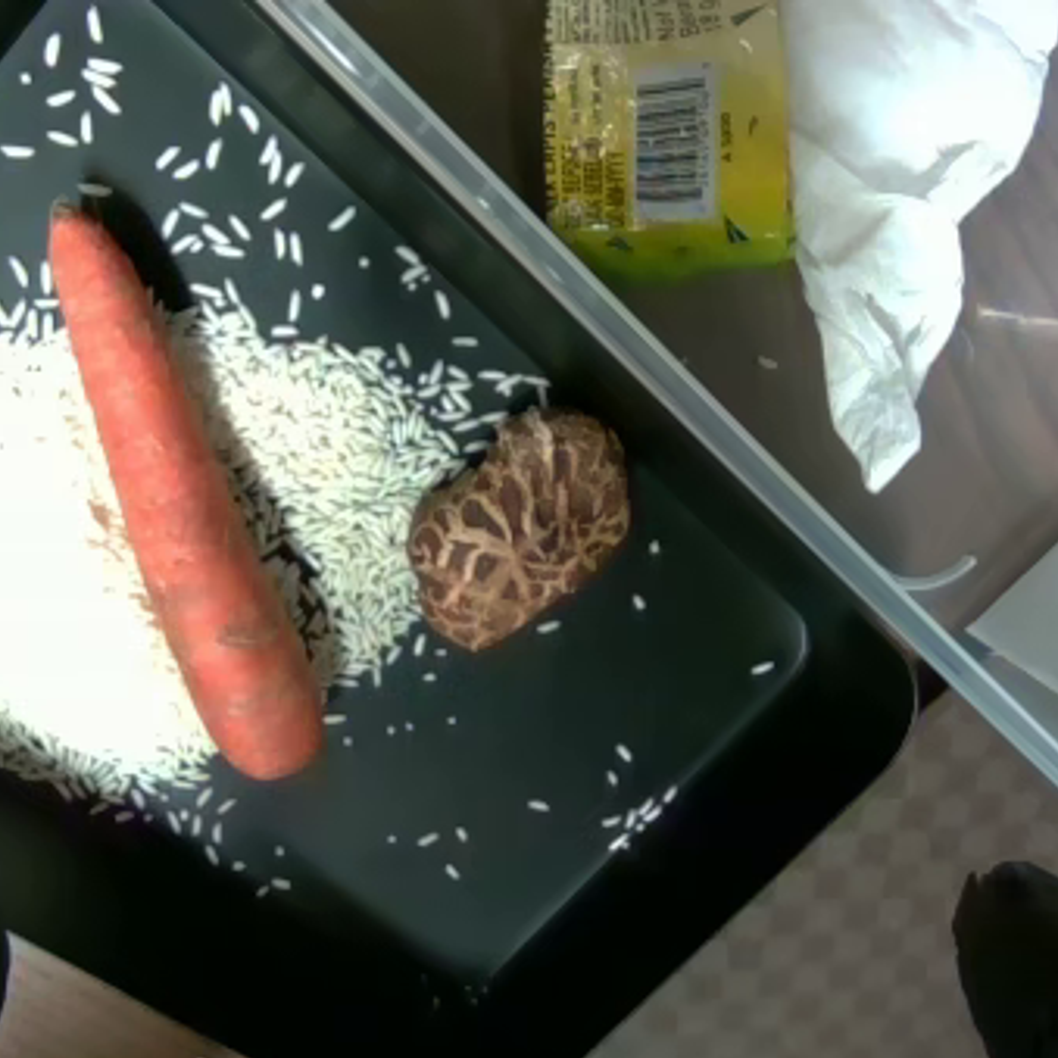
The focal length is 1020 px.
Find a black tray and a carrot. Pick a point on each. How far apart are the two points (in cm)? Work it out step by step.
Black tray: pixel (419, 987), depth ≈ 30.9 cm
Carrot: pixel (238, 650), depth ≈ 23.0 cm
Gap in the image plane ≈ 11.6 cm
Depth gap = 30.9 - 23.0 = 7.9 cm
Total distance = √(gap in the image plane² + depth gap²) = √(11.6² + 7.9²) = 14.0 cm
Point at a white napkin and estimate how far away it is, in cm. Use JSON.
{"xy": [919, 73], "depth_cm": 21.8}
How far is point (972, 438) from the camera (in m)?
0.280
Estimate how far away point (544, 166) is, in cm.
23.1
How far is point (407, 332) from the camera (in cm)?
24.0
